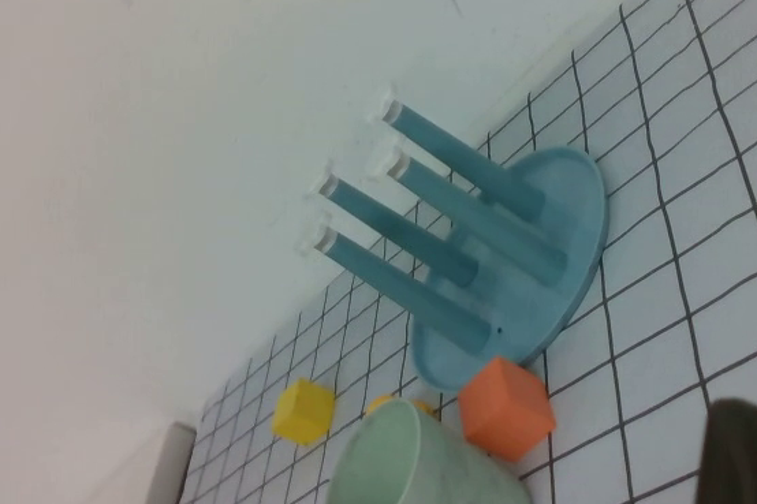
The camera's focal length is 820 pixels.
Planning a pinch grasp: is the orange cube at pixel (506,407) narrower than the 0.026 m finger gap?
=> No
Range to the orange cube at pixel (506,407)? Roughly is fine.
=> Roughly 41 cm
